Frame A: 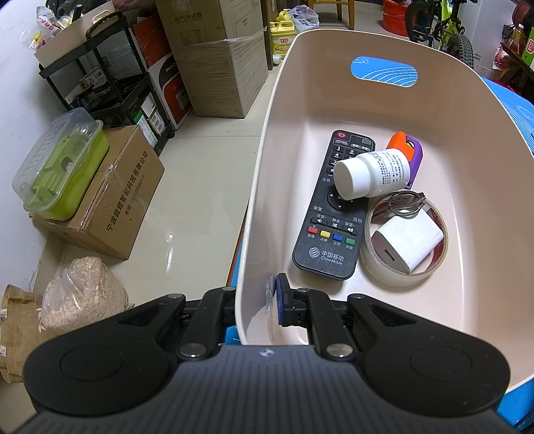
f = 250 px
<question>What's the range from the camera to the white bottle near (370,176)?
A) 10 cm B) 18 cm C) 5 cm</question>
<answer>B</answer>
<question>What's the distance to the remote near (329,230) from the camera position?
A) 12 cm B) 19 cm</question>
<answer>B</answer>
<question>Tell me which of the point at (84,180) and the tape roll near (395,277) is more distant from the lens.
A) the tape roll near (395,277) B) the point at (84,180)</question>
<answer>B</answer>
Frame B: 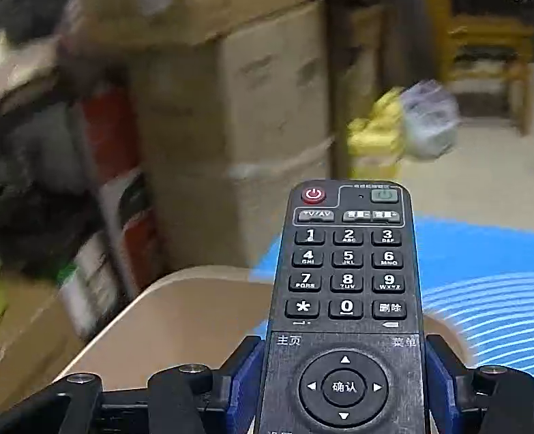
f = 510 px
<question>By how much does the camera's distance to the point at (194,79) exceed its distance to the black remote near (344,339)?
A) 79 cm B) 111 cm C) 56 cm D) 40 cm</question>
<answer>A</answer>
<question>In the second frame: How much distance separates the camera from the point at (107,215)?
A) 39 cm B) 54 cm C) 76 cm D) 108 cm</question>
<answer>D</answer>
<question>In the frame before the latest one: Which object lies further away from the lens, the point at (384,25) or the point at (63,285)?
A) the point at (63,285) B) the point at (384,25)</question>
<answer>B</answer>
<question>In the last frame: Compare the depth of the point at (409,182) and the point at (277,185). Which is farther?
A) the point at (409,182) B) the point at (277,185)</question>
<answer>A</answer>
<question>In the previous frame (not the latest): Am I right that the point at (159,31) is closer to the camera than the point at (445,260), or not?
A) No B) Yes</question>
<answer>A</answer>
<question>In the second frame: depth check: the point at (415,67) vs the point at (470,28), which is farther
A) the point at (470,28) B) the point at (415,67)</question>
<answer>B</answer>
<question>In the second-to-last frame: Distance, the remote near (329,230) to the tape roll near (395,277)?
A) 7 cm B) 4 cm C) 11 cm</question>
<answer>A</answer>
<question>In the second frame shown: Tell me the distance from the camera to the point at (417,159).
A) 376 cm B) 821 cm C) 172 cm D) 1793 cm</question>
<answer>C</answer>
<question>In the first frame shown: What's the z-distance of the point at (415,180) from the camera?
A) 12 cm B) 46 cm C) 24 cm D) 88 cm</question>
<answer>C</answer>
